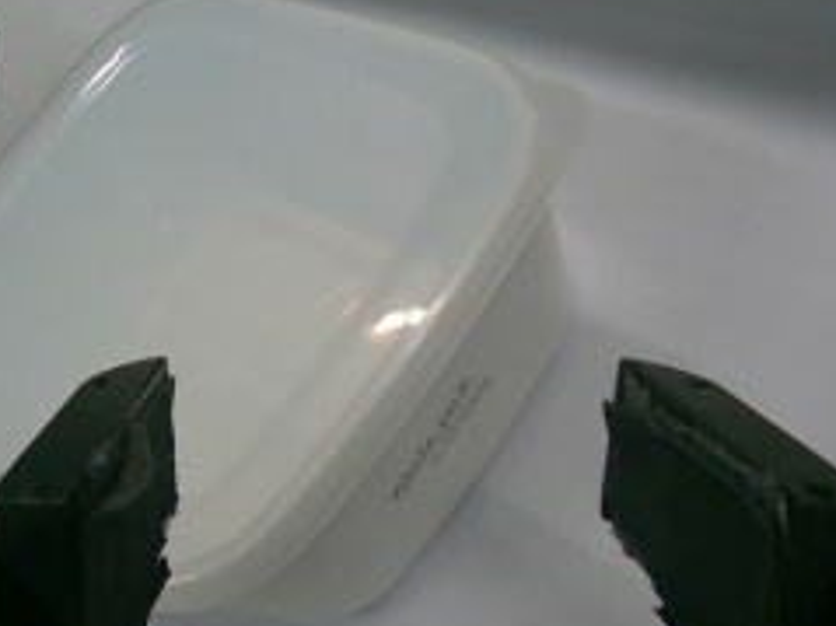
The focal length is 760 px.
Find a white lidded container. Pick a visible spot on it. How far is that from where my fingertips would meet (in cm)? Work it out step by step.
Where the fingertips would meet: at (387, 414), depth ≈ 11.2 cm
White lidded container: at (232, 246), depth ≈ 14.0 cm
Ahead = object depth − fingertip depth = 14.0 − 11.2 = 2.8 cm
Right of the fingertips ≈ -2.6 cm
Down from the fingertips ≈ -2.9 cm
Straight-line distance = √(ahead² + right² + down²) = √(2.8² + (-2.6)² + (-2.9)²) = 4.8 cm
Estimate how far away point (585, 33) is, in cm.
21.0
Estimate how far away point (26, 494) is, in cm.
6.8
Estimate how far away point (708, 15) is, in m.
0.195
